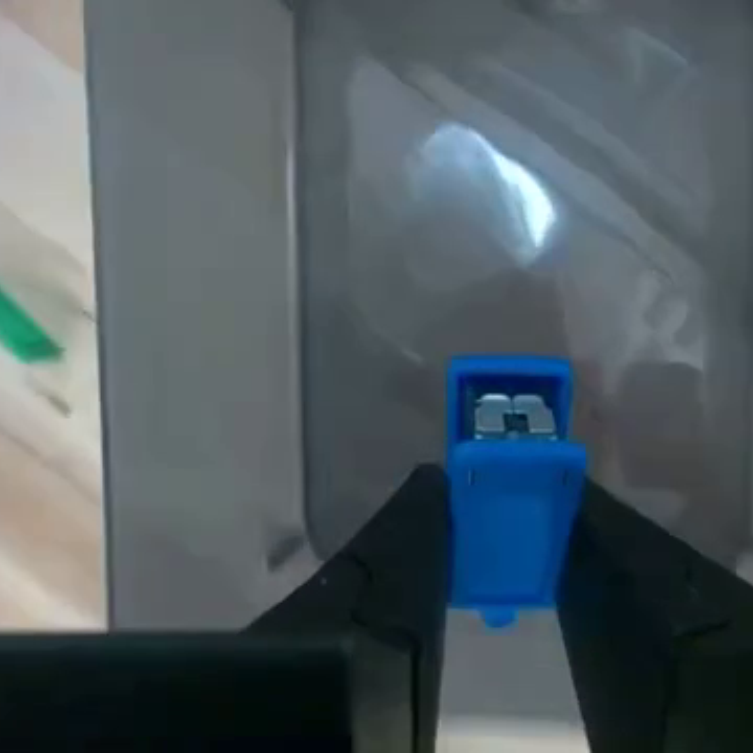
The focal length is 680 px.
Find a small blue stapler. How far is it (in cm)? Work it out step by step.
Pixel: (509, 450)
Opposite edges: (448, 491), (582, 491)
Span in the image = 582 − 448 = 134 px
Physical span ≈ 1.7 cm
Depth = focal length × physical span ÷ span in the image = 680 × 1.7 ÷ 134 = 8.6 cm
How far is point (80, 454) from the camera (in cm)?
19.6
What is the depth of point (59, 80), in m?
0.187
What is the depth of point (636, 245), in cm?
17.3
